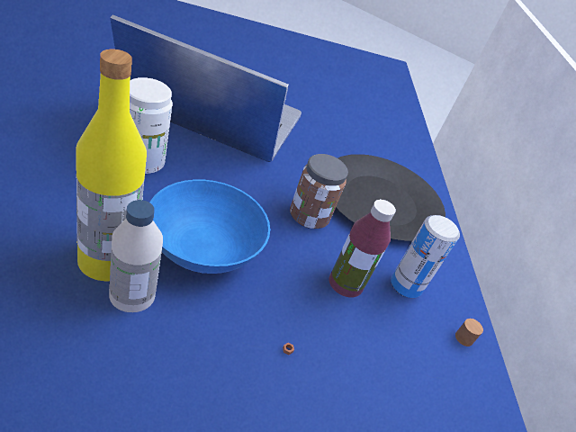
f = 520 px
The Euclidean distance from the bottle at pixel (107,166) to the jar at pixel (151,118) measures 23.9 centimetres.
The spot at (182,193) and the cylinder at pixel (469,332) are 46.7 centimetres apart.
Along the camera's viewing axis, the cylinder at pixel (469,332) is 74.4 centimetres out.
